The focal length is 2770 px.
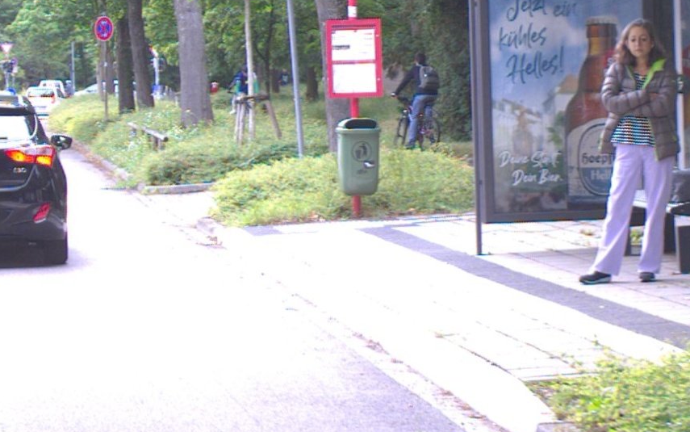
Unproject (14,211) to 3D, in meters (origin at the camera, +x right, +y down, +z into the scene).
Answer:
(-2.69, -0.04, 22.40)

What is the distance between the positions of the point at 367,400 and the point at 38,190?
9697 millimetres

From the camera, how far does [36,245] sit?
2296 cm

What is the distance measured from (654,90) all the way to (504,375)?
15.7 feet

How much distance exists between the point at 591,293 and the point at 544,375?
4.30 m

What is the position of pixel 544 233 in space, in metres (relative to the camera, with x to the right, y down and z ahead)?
(1.61, 0.14, 22.43)

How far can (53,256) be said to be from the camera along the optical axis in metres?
24.2

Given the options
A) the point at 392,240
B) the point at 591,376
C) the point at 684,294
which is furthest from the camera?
the point at 392,240

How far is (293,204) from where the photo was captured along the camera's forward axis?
26.6 metres

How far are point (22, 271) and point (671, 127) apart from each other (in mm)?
6979

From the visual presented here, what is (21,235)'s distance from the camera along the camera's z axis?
22.3 meters

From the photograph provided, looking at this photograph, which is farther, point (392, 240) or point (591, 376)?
point (392, 240)

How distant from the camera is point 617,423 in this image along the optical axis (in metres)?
10.3

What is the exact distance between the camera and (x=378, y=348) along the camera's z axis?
1559 cm

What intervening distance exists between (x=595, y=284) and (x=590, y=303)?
1.17 m

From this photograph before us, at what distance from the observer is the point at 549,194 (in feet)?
66.7

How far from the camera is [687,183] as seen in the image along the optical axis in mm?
17174

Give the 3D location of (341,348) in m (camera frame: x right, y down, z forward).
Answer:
(-0.02, 0.74, 15.54)

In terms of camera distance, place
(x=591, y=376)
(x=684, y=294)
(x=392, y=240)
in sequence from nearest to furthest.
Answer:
(x=591, y=376)
(x=684, y=294)
(x=392, y=240)

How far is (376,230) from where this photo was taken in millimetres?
24085

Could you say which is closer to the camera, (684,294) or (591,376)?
(591,376)

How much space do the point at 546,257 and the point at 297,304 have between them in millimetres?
2088
